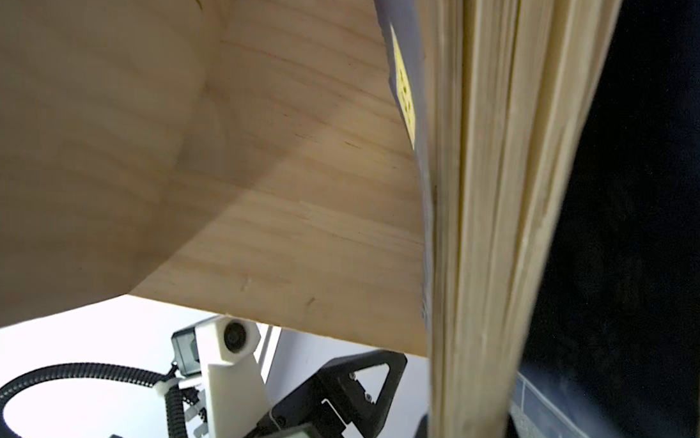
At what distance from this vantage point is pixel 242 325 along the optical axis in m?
0.345

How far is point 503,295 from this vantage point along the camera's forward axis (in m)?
0.060

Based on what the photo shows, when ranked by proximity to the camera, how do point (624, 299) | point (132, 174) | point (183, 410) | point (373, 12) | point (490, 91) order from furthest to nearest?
point (183, 410) > point (373, 12) > point (132, 174) > point (624, 299) > point (490, 91)

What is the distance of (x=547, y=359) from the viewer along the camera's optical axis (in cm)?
11.3

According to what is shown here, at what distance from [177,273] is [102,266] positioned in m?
0.046

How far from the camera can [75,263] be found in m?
0.190

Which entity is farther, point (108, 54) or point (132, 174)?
point (132, 174)

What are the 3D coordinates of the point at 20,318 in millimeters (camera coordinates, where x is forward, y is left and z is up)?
(168, 98, -28)

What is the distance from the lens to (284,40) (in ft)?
0.799

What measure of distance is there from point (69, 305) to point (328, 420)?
8.36 inches

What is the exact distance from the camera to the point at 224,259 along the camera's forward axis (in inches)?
10.05

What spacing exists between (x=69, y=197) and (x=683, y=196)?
0.182 meters

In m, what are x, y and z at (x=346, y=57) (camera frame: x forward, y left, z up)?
(0.244, 0.000, 0.085)

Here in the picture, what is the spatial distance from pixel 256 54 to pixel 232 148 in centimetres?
4.9

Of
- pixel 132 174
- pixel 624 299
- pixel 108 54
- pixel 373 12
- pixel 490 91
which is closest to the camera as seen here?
pixel 490 91

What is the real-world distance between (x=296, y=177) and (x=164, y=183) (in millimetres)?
61

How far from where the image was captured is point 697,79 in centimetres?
6.5

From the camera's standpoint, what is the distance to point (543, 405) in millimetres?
115

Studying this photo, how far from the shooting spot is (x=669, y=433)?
0.069m

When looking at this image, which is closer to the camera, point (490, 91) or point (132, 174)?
point (490, 91)

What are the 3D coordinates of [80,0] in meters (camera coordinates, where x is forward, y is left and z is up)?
(0.143, 0.073, 0.059)

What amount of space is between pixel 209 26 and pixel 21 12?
0.110 m

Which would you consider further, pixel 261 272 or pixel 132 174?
pixel 261 272
